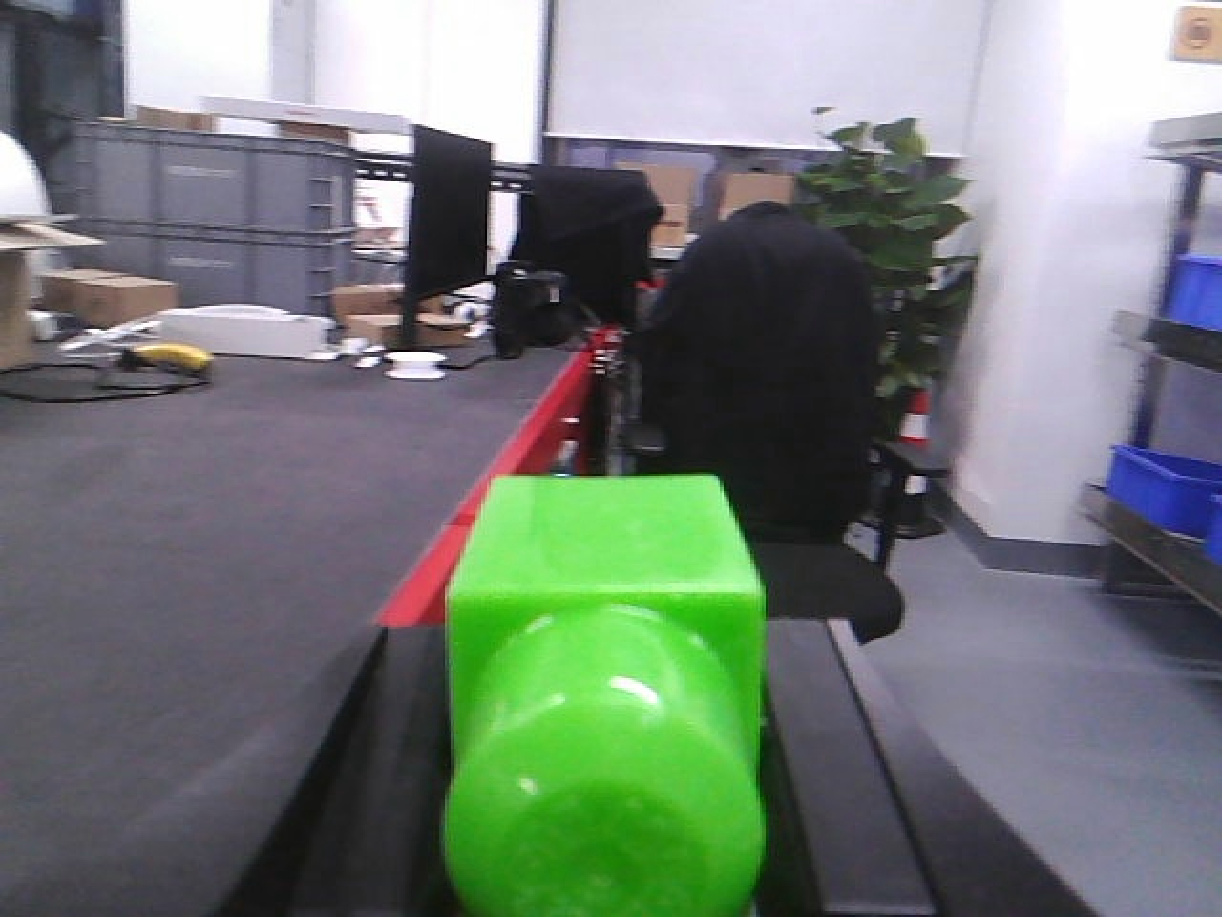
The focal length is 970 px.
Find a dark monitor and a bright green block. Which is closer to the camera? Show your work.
Dark monitor: pixel (451, 163), depth ≈ 185.6 cm
Bright green block: pixel (608, 593), depth ≈ 9.3 cm
Comparison: 9.3 < 185.6
Answer: bright green block
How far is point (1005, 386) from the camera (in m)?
2.974
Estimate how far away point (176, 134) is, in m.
2.173
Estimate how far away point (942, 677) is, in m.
2.338
